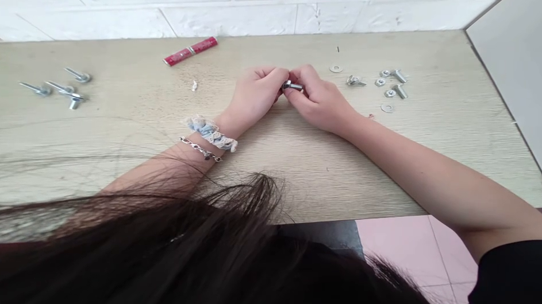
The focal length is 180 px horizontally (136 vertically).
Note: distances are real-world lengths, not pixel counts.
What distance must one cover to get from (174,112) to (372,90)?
0.307 meters

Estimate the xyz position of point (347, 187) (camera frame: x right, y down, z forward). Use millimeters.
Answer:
(102, 63, 237)

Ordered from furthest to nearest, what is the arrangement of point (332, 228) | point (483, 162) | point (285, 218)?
point (332, 228) > point (483, 162) > point (285, 218)

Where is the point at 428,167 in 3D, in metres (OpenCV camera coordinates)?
(0.170, 0.023, 0.189)

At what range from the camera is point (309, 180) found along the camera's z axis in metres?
0.240

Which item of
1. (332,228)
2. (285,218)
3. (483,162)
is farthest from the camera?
(332,228)

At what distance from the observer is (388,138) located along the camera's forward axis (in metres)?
0.207

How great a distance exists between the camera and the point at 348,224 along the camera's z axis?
41.6 centimetres

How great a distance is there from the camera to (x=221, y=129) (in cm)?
21.2

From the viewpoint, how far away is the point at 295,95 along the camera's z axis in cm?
22.5

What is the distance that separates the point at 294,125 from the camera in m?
0.269

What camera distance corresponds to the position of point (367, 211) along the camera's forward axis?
0.739 feet

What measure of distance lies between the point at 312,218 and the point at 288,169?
8.7cm

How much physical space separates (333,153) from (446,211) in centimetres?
14.7

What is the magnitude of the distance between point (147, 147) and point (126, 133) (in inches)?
1.77

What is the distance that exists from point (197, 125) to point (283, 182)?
0.137 metres

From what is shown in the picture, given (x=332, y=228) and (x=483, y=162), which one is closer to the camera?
(x=483, y=162)

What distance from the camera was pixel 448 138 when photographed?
0.849ft

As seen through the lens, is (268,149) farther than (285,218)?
Yes

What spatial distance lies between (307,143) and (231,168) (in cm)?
11.5

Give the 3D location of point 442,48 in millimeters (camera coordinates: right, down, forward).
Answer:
(298, -235, 316)

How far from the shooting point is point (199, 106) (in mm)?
283
